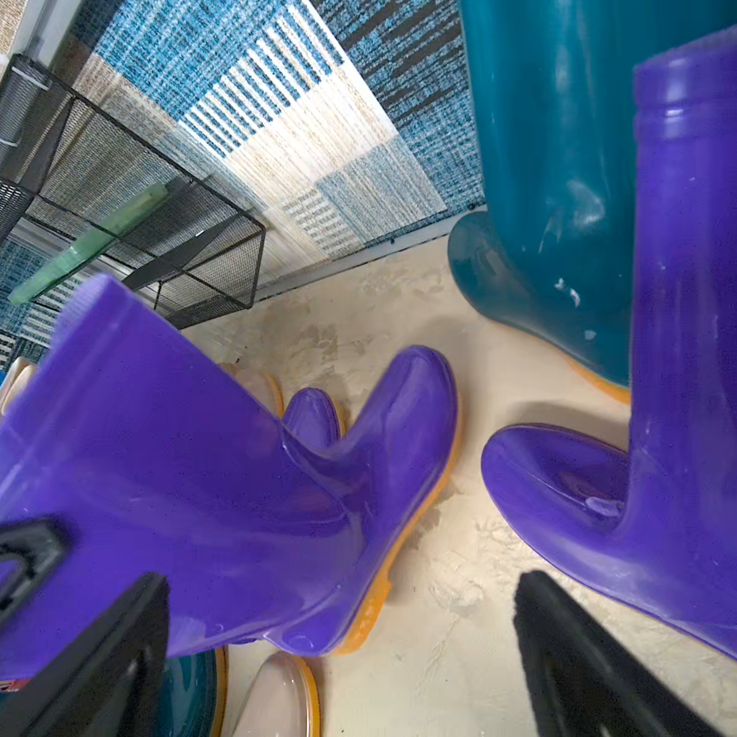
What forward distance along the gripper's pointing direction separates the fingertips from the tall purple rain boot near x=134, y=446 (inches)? 3.2 inches.
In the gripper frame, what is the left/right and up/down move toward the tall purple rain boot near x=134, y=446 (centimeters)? 9.1 centimeters to the left / 2.1 centimeters down.
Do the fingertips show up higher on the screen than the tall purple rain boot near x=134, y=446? No.
